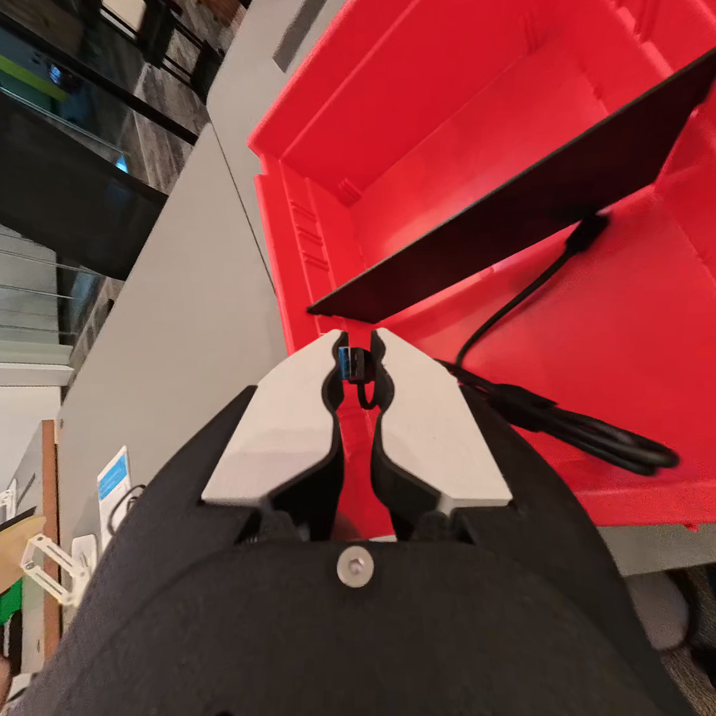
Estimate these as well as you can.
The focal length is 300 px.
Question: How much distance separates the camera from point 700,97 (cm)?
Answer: 10.7 cm

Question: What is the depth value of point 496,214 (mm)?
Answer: 147 mm

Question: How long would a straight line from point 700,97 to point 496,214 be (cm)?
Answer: 7.1 cm

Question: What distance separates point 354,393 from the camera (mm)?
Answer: 208 mm

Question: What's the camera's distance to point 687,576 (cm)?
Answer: 60.8 cm

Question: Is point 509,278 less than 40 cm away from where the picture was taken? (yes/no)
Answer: yes

